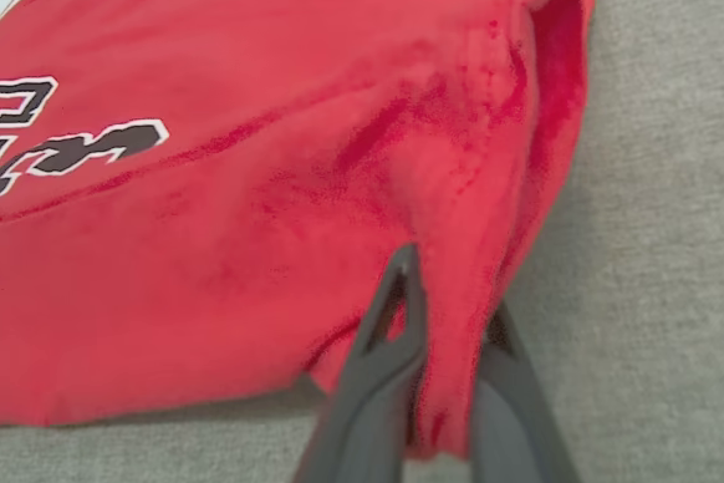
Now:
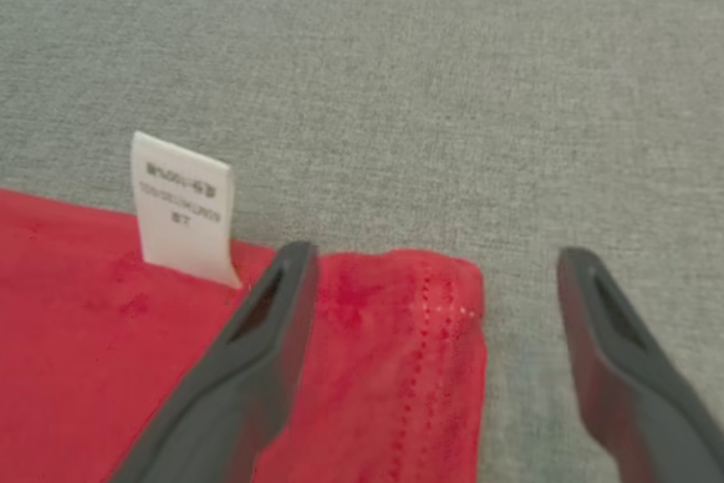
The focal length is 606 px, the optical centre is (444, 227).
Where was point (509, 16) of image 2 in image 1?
out of view
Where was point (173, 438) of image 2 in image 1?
on the gripper
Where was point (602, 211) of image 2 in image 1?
out of view
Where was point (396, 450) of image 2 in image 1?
out of view
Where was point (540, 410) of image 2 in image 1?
out of view
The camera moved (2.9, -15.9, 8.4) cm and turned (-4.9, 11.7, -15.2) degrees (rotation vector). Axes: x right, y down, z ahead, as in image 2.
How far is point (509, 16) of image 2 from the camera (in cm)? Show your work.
Same point in image 1: out of view, so can't triangulate
Depth ≈ 20.1 cm
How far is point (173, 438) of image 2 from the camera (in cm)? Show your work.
Same point in image 1: it moves with the camera, so can't triangulate
Depth ≈ 6.8 cm
